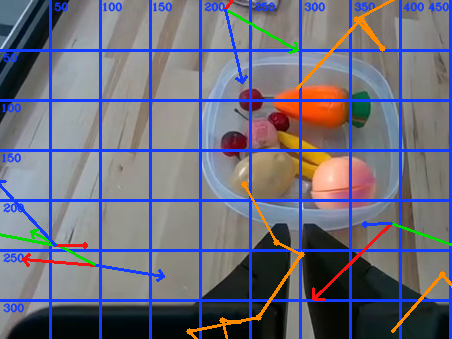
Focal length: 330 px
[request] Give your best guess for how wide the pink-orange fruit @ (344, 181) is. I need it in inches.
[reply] about 2.1 inches
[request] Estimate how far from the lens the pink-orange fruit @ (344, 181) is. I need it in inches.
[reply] about 10.6 inches
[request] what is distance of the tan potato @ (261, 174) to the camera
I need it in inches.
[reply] about 10.7 inches
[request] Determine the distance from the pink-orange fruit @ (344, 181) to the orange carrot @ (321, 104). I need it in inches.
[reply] about 3.2 inches
